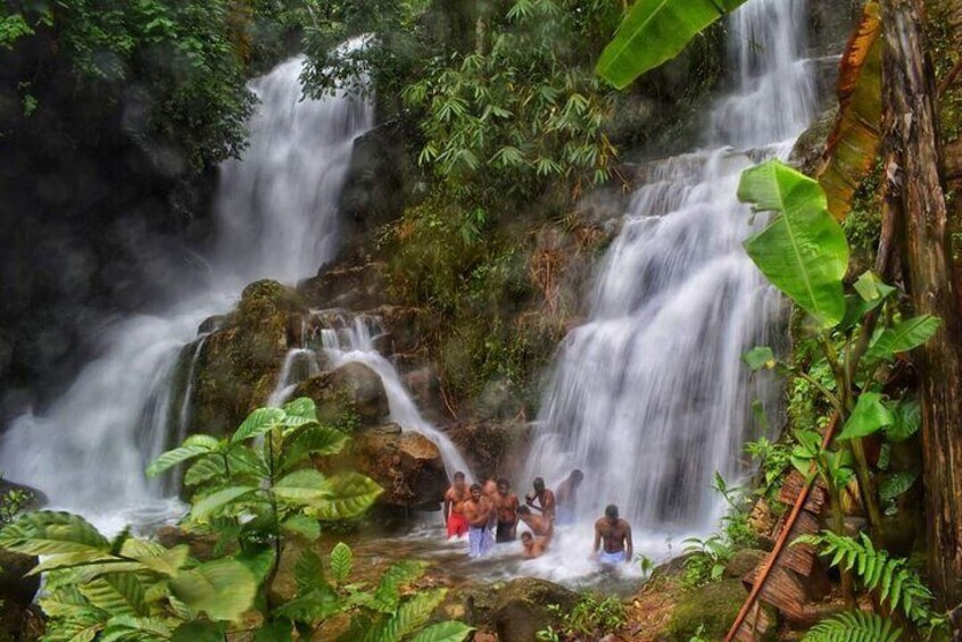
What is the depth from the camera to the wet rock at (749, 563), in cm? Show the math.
Edges: (756, 549), (728, 578)
Actual size across the view: about 20.9 cm
Apparent size = sqrt((756 - 728)^2 + (578 - 549)^2) = 40 px
Focal length: about 740 px
Distance from the camera = focal length * actual size / apparent size = 740 * 20.9 / 40 = 386.6 cm
